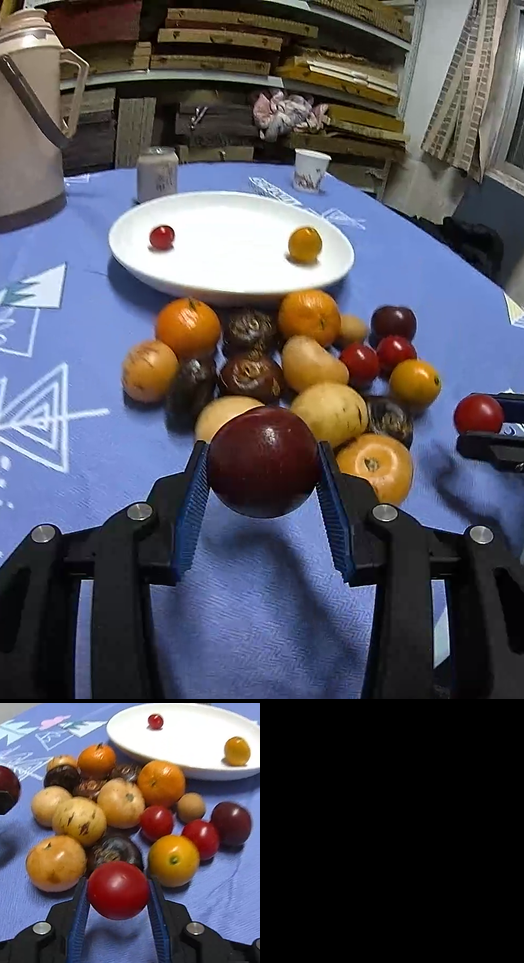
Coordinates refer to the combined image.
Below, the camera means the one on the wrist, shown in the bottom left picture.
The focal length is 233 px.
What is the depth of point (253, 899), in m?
0.150
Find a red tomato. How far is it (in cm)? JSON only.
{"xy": [118, 891], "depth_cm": 10.2}
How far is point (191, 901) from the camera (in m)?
0.157
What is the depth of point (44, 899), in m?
0.165
